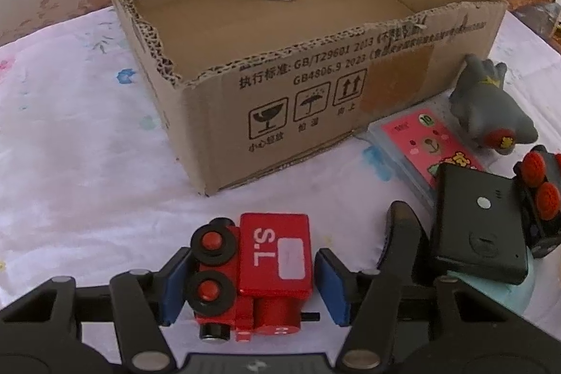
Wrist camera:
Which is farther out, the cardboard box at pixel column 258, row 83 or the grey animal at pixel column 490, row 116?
The grey animal.
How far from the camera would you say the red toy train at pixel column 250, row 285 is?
12.5 centimetres.
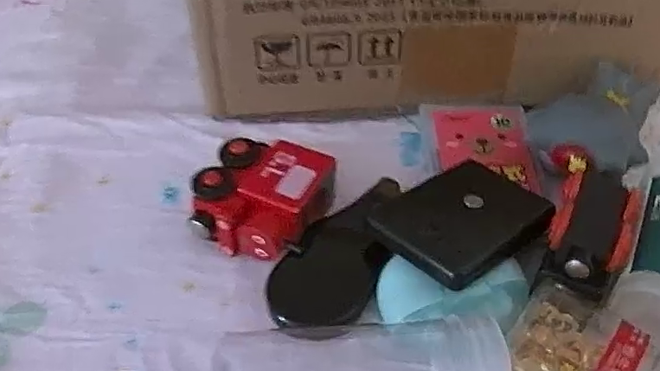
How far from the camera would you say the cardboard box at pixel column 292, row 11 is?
27.5 centimetres.
